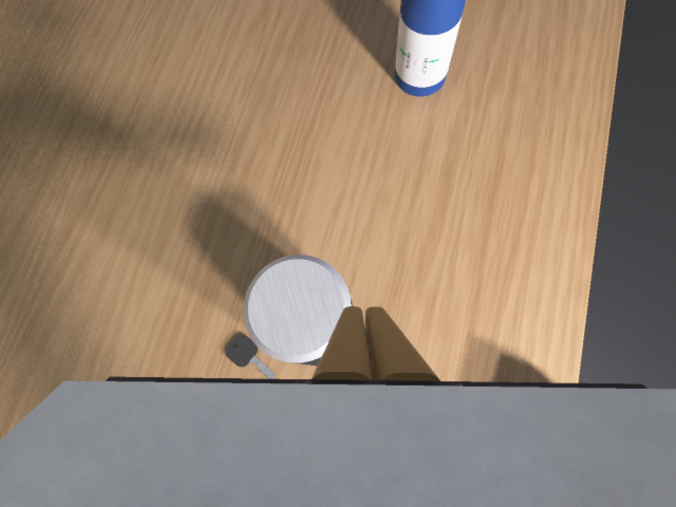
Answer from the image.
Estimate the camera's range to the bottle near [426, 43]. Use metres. Approx. 0.357 meters
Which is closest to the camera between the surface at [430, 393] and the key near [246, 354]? The surface at [430, 393]
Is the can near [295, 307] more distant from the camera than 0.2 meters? Yes
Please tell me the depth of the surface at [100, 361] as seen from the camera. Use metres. Approx. 0.376 meters
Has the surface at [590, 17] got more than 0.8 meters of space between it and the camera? No
